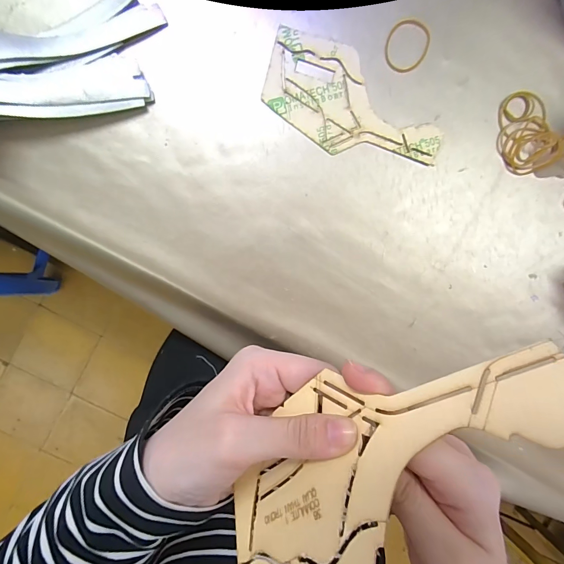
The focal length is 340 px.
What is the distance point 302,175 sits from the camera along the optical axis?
312 mm

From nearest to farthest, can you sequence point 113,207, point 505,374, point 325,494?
point 505,374
point 325,494
point 113,207

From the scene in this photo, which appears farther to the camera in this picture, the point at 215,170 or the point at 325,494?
the point at 215,170

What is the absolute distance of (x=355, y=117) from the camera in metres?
0.307

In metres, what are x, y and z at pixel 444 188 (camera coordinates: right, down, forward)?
(0.151, -0.087, 0.320)

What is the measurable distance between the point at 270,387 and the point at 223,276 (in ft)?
0.504

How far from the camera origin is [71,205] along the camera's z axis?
0.981ft

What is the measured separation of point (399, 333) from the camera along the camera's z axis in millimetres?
330

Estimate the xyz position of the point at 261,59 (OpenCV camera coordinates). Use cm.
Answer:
(-1.8, -19.3, 29.8)

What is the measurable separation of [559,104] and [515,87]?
4.7cm

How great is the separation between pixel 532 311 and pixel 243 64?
356mm

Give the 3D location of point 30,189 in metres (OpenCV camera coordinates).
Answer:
(-0.219, -0.081, 0.299)

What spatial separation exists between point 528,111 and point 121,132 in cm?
36.6

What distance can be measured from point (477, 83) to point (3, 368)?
1.249m

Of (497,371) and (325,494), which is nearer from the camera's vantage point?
(497,371)

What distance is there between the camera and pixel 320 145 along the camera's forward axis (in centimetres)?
30.9

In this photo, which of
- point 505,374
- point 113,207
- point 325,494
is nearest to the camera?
point 505,374

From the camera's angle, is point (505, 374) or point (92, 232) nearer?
point (505, 374)

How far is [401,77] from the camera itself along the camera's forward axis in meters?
0.307

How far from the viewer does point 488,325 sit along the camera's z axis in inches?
13.21

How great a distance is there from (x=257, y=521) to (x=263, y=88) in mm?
317

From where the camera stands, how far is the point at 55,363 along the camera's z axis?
1029 mm

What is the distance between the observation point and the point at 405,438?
0.466 feet
